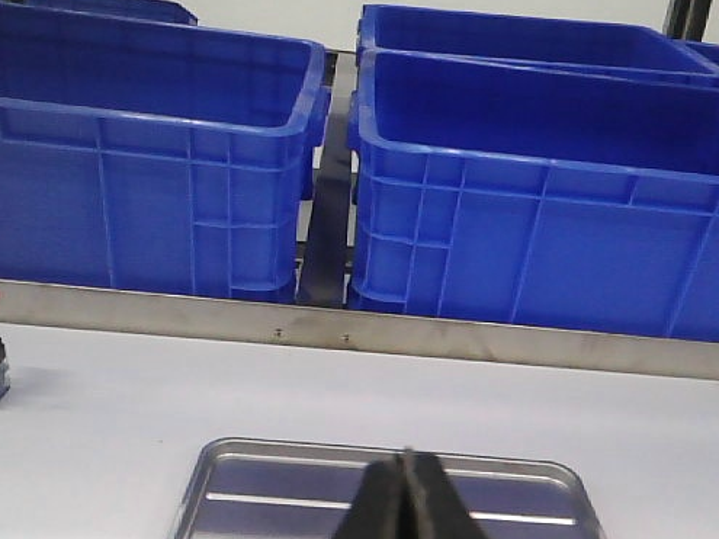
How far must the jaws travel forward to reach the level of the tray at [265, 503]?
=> Roughly 24.7 centimeters.
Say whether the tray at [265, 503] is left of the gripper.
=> yes
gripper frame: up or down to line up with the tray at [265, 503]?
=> Down.
